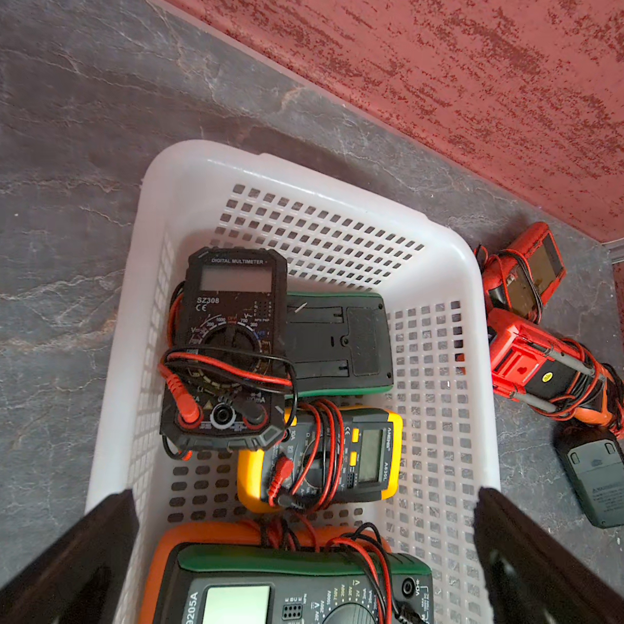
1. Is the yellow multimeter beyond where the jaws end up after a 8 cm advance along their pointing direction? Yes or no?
yes
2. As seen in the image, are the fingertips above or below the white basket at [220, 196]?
below
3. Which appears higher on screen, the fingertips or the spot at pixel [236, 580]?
the fingertips
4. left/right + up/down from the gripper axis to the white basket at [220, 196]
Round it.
left 5 cm and up 5 cm
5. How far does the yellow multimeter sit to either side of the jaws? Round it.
right 6 cm
